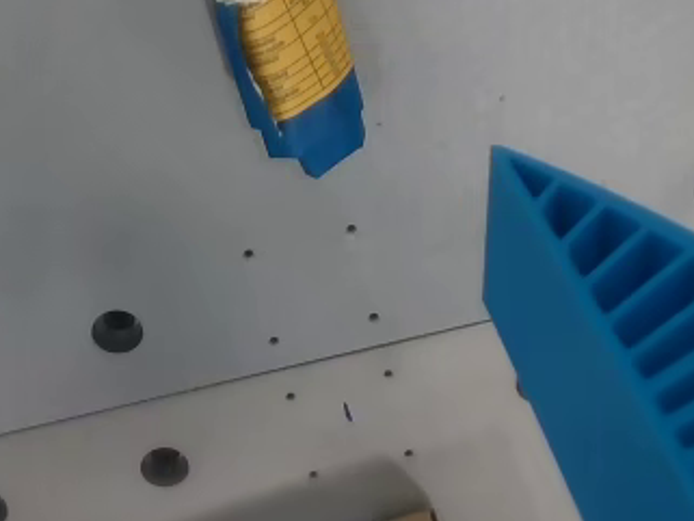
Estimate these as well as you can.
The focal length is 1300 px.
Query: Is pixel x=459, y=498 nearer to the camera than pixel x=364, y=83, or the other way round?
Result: Pixel x=364, y=83
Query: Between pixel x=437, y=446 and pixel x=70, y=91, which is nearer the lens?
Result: Pixel x=70, y=91
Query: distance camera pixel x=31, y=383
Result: 46.3 cm
